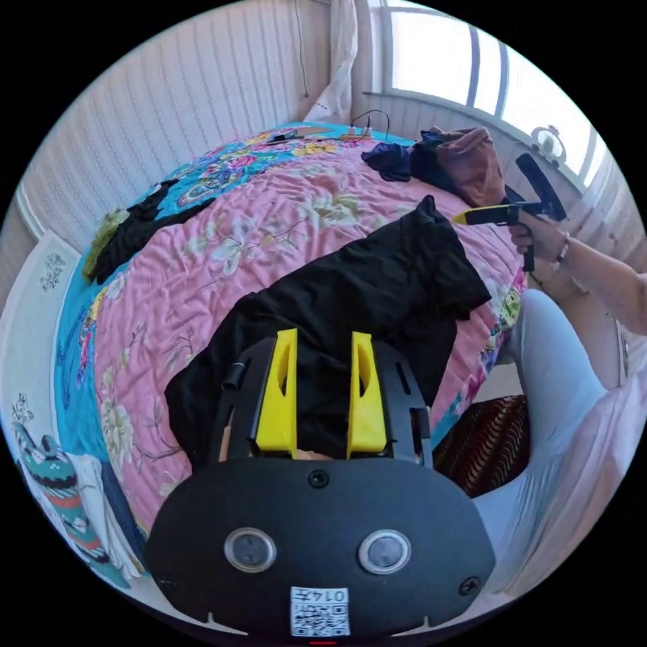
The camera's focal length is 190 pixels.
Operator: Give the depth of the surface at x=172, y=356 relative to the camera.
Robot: 27.6 cm.
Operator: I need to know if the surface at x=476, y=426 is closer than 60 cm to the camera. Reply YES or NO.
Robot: YES.
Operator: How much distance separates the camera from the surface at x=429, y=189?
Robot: 46.8 cm.
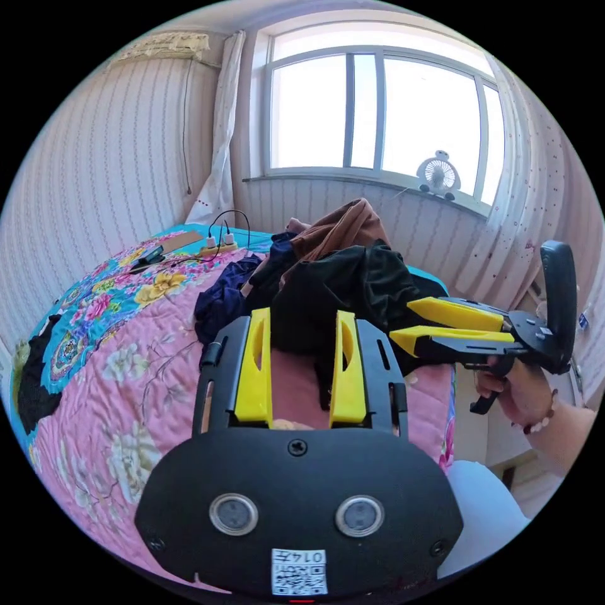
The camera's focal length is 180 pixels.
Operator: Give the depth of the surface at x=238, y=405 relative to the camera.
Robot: 6.3 cm.
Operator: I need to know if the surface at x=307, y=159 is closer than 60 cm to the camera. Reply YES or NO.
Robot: NO.
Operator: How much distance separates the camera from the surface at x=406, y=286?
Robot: 28.5 cm.
